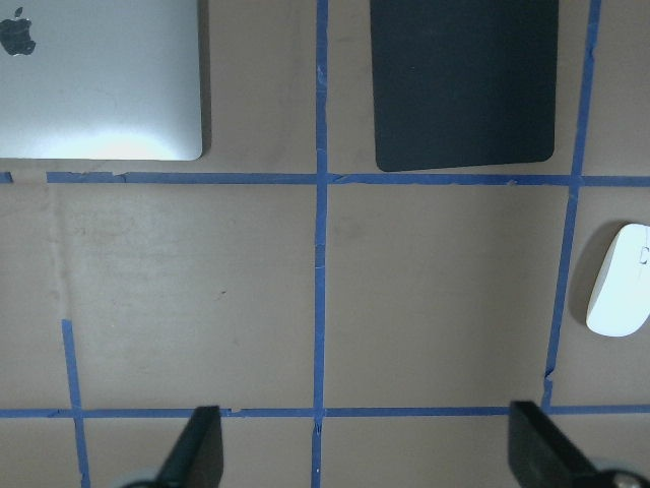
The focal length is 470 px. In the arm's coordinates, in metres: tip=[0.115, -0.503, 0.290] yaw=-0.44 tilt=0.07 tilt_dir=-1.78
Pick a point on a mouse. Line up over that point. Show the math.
Mouse: pixel (620, 302)
Where the gripper would land: (335, 255)
Error right in the picture: about 0.280 m
Error up in the picture: about -0.053 m
Picture right, in the arm's axes = (cos(yaw), sin(yaw)) = (cos(-0.44), sin(-0.44)) = (0.905, -0.426)
Picture up, in the arm's axes = (-sin(yaw), cos(yaw)) = (0.426, 0.905)
Move = error right * picture right + error up * picture up = 0.280 * (0.905, -0.426) + (-0.053) * (0.426, 0.905) = (0.231, -0.167) m
Target = tip + move = (0.115, -0.503) + (0.231, -0.167) = (0.346, -0.670) m
Distance to move = sqrt(0.231^2 + (-0.167)^2) = 0.285 m
Lined up before the move (within 0.02 m)? 0.285 >= 0.02, so no
